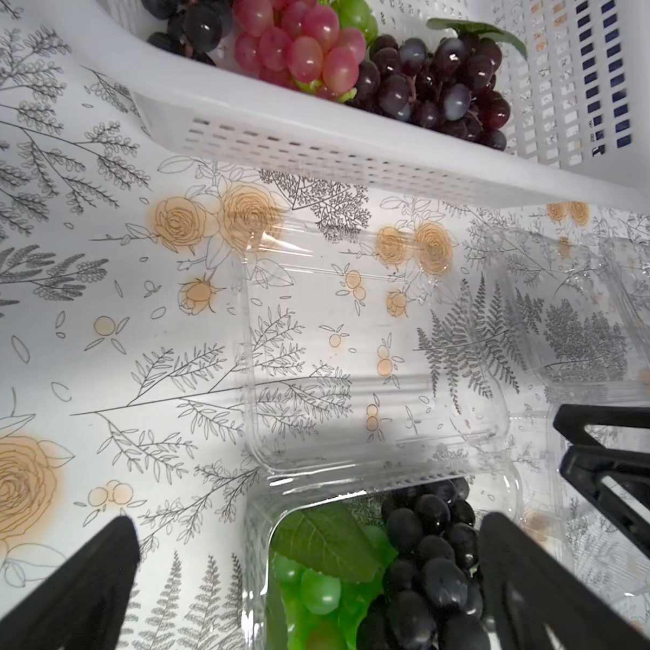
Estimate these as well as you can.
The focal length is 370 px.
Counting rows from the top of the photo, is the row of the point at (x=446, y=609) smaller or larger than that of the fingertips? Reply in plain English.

The row number is larger for the point at (x=446, y=609).

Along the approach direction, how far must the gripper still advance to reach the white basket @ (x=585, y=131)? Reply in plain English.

The forward offset of the white basket @ (x=585, y=131) from the gripper's fingertips along the gripper's pointing direction is 9.2 in.

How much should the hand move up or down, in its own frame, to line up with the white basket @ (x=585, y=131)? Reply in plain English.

The TCP, moving up or down in gripper coordinates to center on the white basket @ (x=585, y=131), needs to go 3.3 in up.

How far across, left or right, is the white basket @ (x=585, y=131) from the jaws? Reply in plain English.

Compared with the fingertips, the white basket @ (x=585, y=131) sits off to the side by 8.1 in to the right.

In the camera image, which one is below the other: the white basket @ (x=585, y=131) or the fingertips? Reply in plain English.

The fingertips appear below the white basket @ (x=585, y=131) in the camera image.

